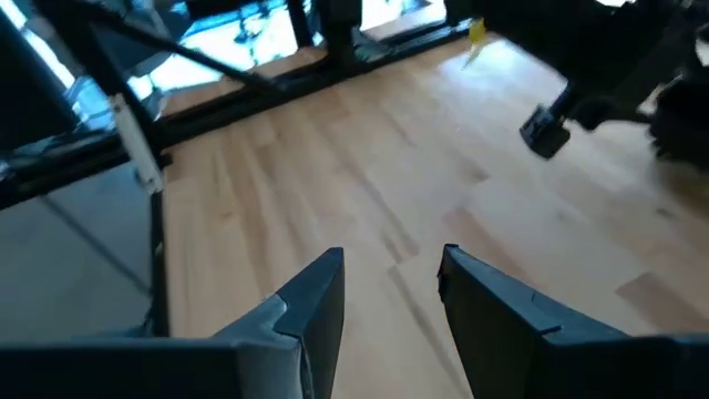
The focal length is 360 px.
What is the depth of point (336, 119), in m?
0.588
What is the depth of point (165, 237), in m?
0.467
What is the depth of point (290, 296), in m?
0.072
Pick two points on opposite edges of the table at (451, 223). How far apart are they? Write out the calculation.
Actual span ≈ 58.5 cm
Edge pixels: (174, 303), (660, 163)
Span in the image = sqrt((660 - 174)^2 + (303 - 163)^2) = 506 px
